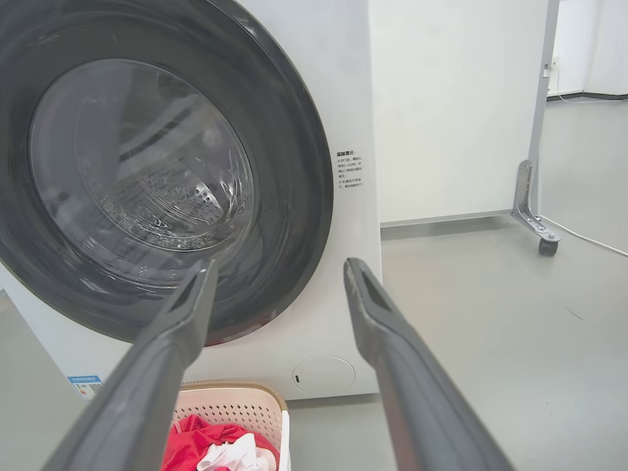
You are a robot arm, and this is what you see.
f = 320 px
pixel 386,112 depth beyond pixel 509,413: 41.2 cm
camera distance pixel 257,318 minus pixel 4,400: -27.6 cm
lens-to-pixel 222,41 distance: 33.8 cm
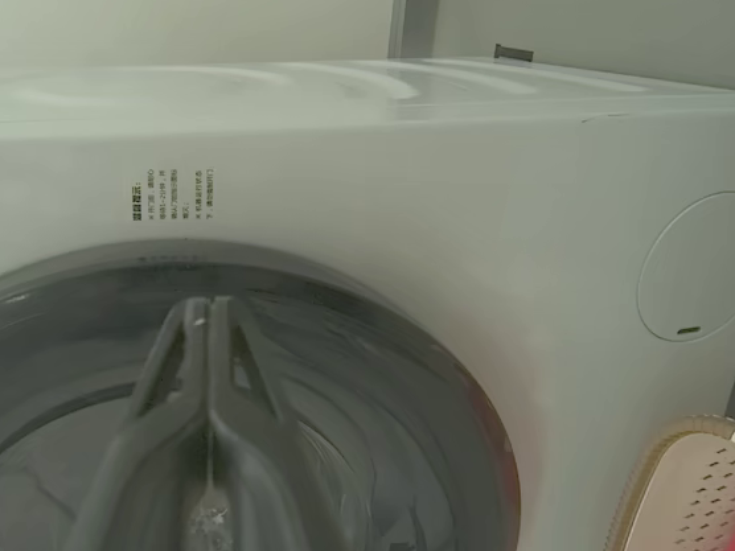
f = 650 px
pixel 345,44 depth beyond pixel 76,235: 61.8 cm
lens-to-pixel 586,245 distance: 46.5 cm
